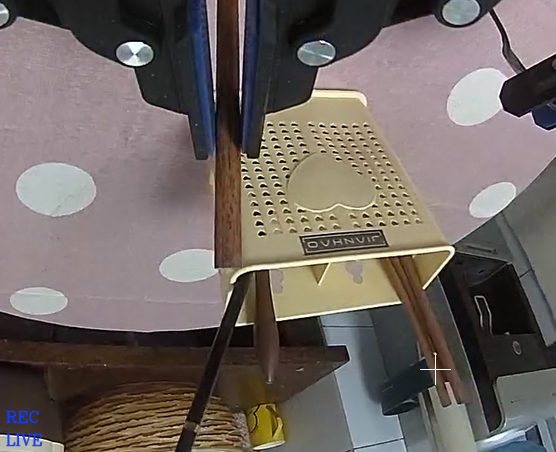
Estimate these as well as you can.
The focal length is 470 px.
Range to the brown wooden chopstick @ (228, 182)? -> 120 mm
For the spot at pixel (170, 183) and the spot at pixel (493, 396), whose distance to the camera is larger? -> The spot at pixel (493, 396)
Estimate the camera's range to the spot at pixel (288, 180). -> 290 mm
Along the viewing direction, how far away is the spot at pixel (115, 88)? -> 308 mm
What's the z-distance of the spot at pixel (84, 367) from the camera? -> 697 mm
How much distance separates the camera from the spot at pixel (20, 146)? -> 320 mm
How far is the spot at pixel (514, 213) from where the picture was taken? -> 1193 mm
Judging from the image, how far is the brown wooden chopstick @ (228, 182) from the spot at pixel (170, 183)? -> 295 mm
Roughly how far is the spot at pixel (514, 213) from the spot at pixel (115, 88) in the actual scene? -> 1178 mm
